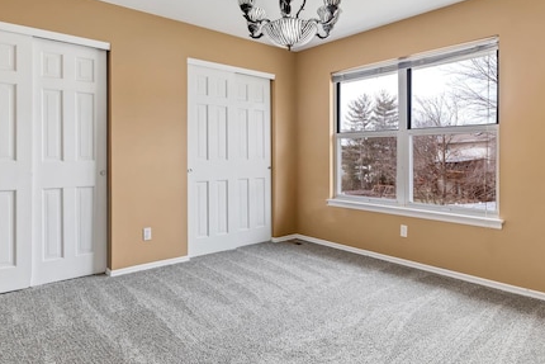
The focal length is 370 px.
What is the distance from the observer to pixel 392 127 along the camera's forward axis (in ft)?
13.3

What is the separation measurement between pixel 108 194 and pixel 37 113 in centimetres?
93

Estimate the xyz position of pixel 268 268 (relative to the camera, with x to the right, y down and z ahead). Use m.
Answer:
(-0.04, 0.86, 3.79)

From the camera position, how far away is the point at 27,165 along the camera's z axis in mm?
3151

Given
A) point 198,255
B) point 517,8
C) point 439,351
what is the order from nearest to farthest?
point 439,351 < point 517,8 < point 198,255

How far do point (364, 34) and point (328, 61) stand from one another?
574 mm

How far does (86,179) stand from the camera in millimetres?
3514

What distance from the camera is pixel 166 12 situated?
367 centimetres

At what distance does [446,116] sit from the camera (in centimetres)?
358

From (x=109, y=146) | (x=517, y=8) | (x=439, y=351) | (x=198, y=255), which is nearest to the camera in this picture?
(x=439, y=351)

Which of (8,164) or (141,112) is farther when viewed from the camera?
(141,112)

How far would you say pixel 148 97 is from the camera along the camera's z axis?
3755 millimetres

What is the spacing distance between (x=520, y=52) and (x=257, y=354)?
3038mm

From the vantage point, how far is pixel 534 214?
9.81ft

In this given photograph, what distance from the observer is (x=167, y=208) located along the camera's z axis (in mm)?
3947

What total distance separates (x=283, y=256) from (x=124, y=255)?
5.37 feet

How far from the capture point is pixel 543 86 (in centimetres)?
287

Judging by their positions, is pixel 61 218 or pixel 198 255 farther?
pixel 198 255

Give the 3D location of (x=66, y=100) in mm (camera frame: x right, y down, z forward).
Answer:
(-1852, -734, 3348)

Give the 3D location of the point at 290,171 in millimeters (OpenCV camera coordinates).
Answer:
(252, -145, 5086)

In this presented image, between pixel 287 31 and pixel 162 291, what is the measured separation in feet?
7.54

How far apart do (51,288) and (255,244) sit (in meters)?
2.25

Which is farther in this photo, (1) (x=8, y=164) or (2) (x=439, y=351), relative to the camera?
(1) (x=8, y=164)
